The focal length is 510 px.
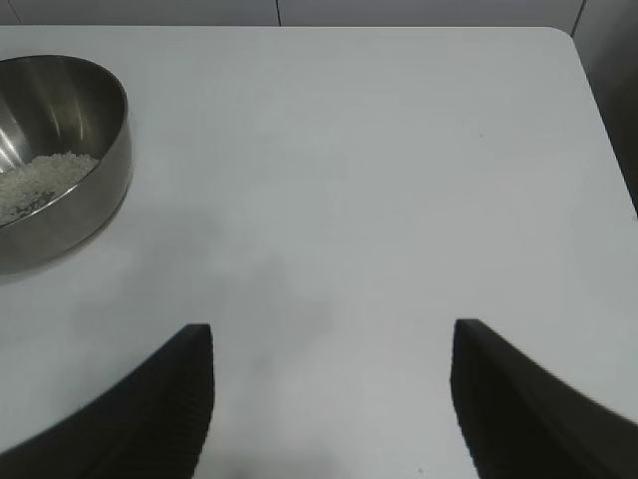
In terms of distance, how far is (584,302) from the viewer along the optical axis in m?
0.386

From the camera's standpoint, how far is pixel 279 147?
1.661ft

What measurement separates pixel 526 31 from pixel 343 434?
21.75 inches

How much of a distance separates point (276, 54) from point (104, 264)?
1.112ft

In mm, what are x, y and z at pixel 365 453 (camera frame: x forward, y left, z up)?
(315, -26, -138)

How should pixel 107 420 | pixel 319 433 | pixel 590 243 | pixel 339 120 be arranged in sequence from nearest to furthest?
1. pixel 107 420
2. pixel 319 433
3. pixel 590 243
4. pixel 339 120

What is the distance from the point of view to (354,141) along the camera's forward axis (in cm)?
51.1

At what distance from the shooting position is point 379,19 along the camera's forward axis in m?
0.679

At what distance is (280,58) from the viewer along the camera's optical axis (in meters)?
0.613

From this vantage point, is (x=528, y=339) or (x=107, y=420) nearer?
(x=107, y=420)

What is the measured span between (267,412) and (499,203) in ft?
0.878

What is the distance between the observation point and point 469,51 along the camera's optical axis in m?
0.617

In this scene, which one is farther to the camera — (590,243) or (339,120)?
(339,120)

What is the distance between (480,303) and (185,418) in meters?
0.320

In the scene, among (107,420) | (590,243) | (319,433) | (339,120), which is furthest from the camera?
(339,120)

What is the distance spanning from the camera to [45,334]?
369 millimetres

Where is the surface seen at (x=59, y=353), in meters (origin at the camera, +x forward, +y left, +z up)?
(0.359, 0.183, -0.087)

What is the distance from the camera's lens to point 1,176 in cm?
46.9

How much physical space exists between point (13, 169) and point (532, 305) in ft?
1.523

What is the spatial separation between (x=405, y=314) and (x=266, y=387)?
0.373ft

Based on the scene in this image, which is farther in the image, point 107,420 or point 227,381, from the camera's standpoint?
point 227,381

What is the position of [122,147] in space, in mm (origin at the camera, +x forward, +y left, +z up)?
(406, 158, 64)

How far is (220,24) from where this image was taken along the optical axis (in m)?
0.710
